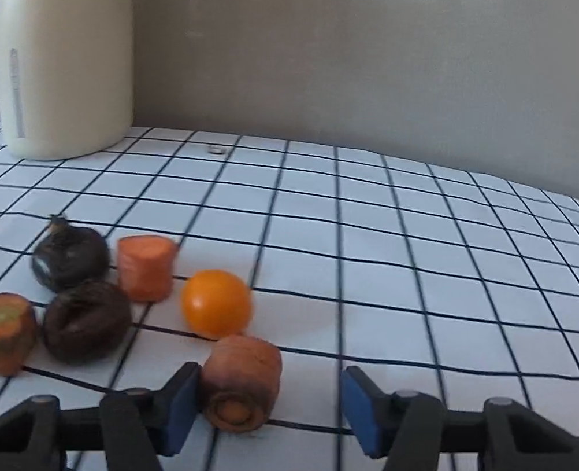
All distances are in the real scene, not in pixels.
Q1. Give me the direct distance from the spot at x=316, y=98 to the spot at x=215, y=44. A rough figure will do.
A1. About 12cm apart.

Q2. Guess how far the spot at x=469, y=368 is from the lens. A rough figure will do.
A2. Maybe 19cm.

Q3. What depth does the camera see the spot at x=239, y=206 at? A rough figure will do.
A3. Around 30cm.

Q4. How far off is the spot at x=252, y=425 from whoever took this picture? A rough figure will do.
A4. Approximately 13cm.

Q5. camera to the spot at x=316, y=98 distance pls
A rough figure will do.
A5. 43cm.

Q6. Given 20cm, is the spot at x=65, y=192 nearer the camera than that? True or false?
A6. False.

